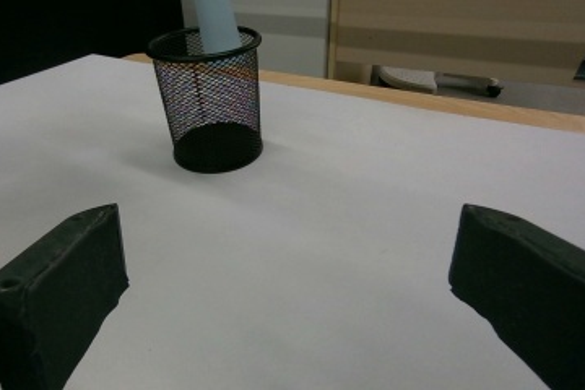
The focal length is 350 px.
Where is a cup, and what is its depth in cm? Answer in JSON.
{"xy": [215, 104], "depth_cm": 26.6}
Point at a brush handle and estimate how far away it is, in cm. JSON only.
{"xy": [212, 20], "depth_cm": 27.6}
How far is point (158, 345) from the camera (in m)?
0.176
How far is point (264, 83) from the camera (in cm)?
46.3
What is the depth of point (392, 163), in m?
0.295
